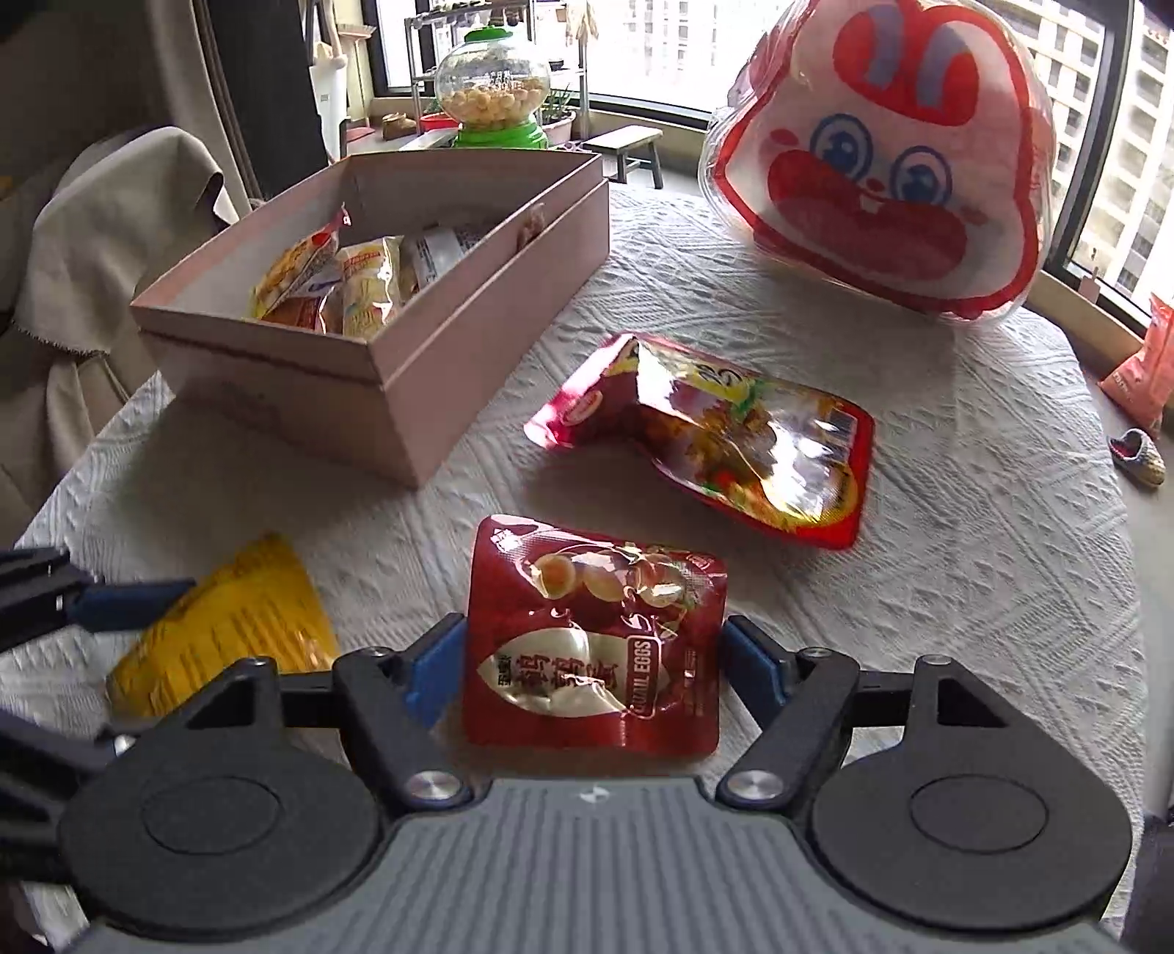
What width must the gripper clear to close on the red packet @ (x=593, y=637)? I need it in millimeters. Probably around 59 millimeters.
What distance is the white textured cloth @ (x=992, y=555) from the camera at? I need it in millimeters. Maybe 171 millimeters.
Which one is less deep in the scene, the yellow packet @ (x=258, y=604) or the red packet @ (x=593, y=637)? That's the red packet.
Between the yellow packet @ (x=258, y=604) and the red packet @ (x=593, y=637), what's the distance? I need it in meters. Straight line: 0.107 meters.
